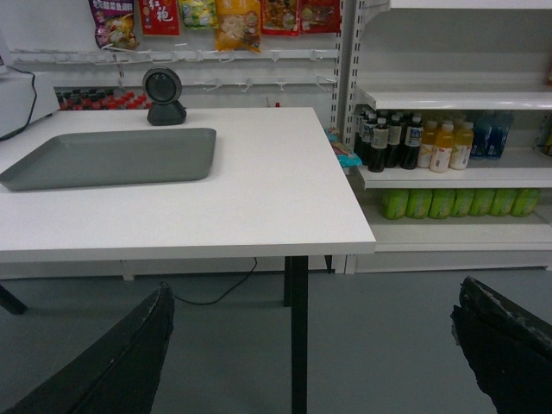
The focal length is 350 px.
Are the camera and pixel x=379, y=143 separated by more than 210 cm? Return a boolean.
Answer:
False
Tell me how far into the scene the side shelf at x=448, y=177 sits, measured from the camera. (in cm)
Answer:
The depth is 134.0 cm.
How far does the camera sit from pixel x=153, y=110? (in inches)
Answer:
I'd estimate 34.1 in.
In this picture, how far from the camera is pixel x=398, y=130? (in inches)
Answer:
53.2 in from the camera.
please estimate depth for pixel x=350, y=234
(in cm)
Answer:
Pixel x=350, y=234 sits about 45.6 cm away.
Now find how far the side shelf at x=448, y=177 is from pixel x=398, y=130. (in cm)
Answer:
I get 26.6 cm.
